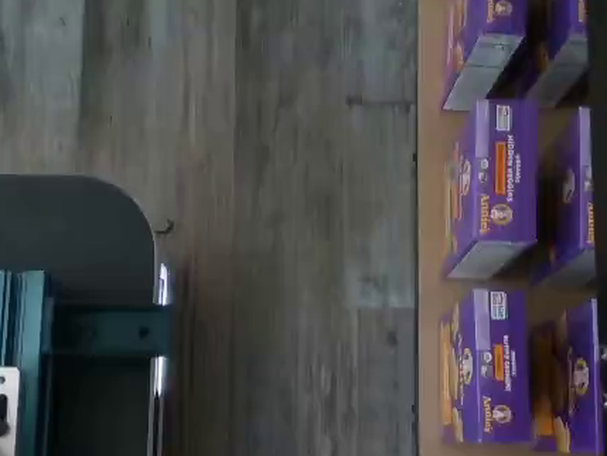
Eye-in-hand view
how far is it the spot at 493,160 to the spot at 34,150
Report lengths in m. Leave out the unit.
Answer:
0.604
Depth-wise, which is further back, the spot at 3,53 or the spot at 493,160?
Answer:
spot at 3,53
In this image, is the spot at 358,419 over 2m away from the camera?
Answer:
No.
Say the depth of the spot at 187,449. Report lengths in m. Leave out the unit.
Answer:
1.000
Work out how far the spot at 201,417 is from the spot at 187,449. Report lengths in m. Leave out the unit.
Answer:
0.041
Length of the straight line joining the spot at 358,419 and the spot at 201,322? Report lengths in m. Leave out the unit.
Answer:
0.223
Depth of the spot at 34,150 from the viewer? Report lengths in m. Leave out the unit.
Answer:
1.084
